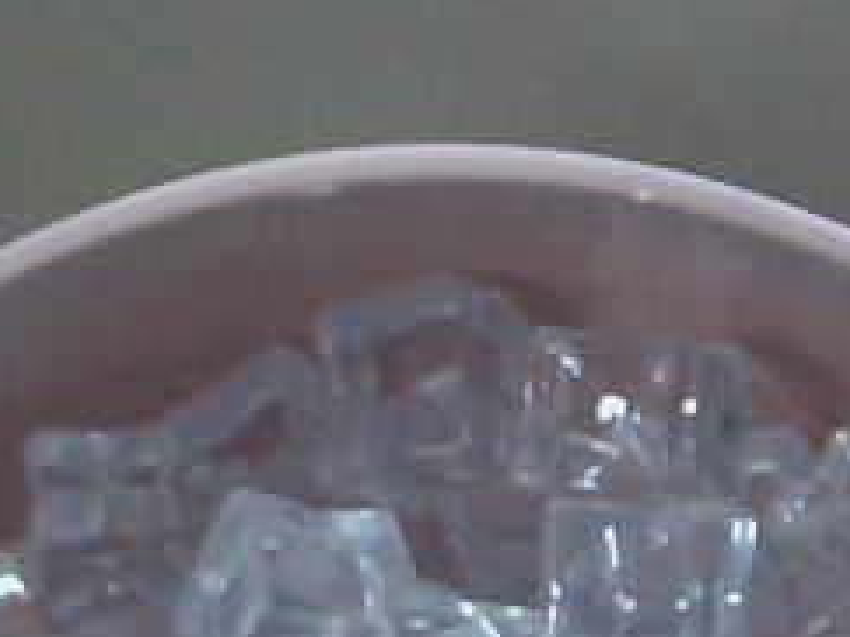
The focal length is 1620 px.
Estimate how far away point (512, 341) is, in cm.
20.1
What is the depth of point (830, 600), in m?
0.20
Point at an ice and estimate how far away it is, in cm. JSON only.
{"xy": [638, 575], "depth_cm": 19.4}
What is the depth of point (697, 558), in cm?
19.5
